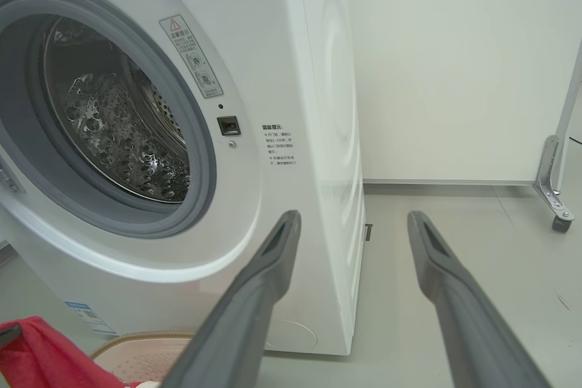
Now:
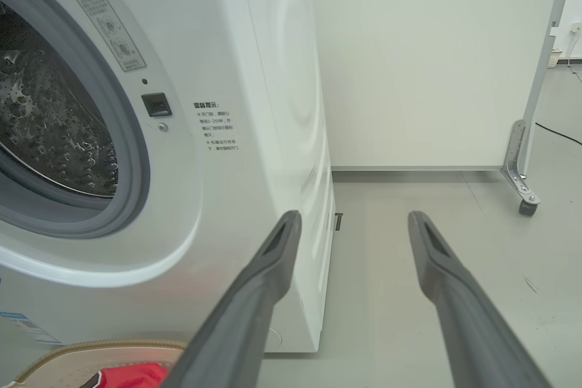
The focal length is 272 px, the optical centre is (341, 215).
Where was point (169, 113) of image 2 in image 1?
[238, 132]
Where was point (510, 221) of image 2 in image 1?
[543, 237]
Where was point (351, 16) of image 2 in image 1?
[386, 39]
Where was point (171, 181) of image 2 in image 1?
[233, 190]
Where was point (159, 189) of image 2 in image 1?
[222, 197]
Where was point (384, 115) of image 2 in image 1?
[415, 131]
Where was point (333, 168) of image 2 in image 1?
[367, 181]
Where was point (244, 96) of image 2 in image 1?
[305, 120]
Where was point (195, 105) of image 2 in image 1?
[263, 127]
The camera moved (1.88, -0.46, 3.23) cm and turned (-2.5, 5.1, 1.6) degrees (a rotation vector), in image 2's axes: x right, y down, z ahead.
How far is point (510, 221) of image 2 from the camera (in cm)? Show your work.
Same point in image 1: (543, 237)
Lens distortion: small
Corrected for the turn = (543, 237) rotated by (2.5, -5.1, -1.6) degrees = (508, 219)
Disparity in x = 508 - 510 = -2 px, too small to triangulate
Depth: about 74.0 cm
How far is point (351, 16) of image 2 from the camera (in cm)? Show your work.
Same point in image 1: (386, 39)
Lens distortion: small
Corrected for the turn = (386, 39) rotated by (2.5, -5.1, -1.6) degrees = (357, 23)
Disparity in y = 23 - 16 = 7 px, too small to triangulate
Depth: about 63.9 cm
